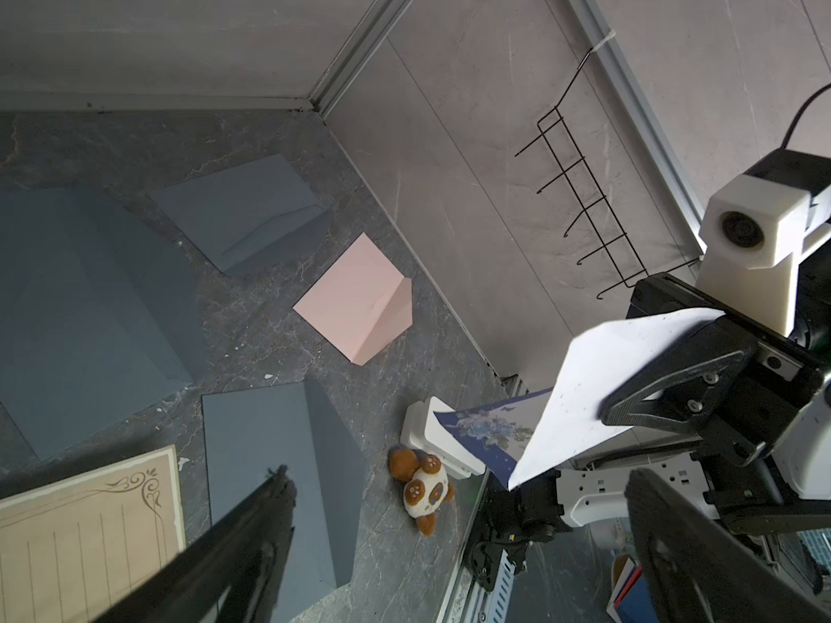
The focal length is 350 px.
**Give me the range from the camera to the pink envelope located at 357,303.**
57.1 centimeters

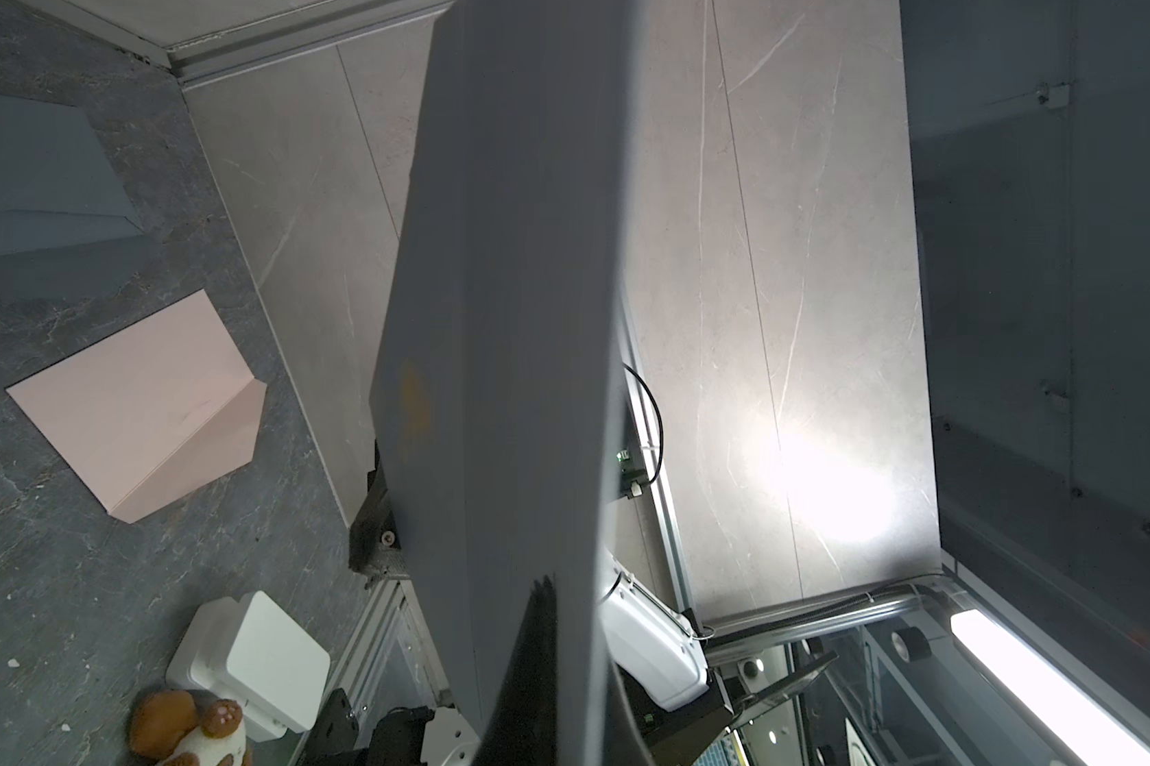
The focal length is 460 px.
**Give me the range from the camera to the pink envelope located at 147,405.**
42.1 centimeters

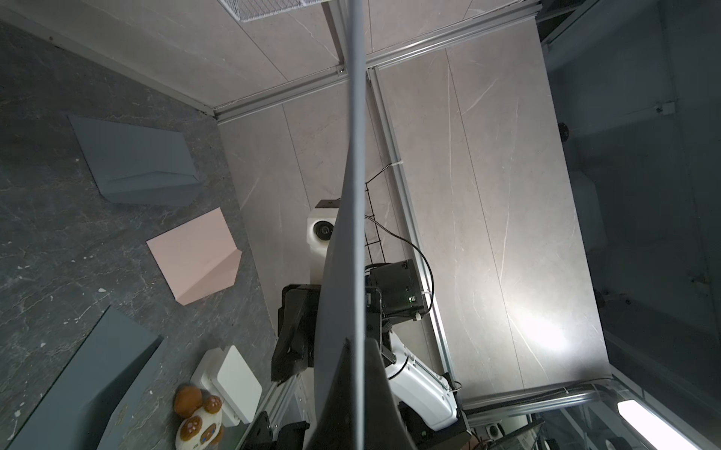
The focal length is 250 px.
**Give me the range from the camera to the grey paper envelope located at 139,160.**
45.2 centimeters

